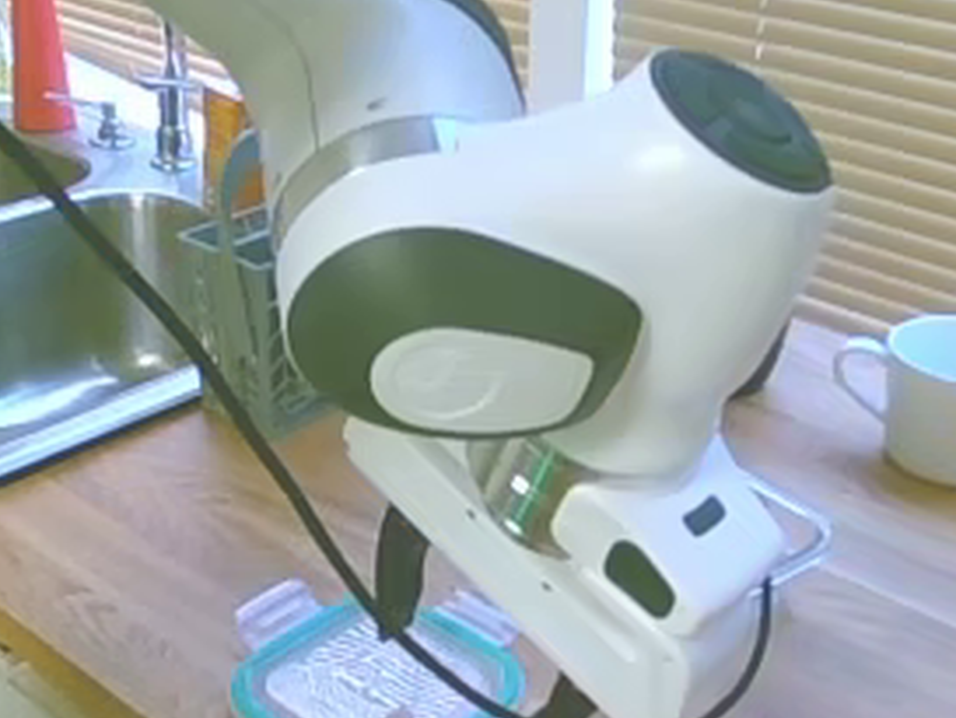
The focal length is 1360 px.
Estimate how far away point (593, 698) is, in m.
0.564
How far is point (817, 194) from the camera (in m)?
0.415
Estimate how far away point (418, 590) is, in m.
0.647
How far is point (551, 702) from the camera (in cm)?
59.5
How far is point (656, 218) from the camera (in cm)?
40.9
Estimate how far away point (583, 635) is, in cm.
55.2
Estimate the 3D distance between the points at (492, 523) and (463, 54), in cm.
19.6
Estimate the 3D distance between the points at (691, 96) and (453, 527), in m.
0.236
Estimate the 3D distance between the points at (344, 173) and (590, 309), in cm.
8.5
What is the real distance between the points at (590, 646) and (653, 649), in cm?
3.4
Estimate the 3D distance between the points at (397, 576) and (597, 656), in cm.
12.5
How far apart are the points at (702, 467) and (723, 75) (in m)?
0.151
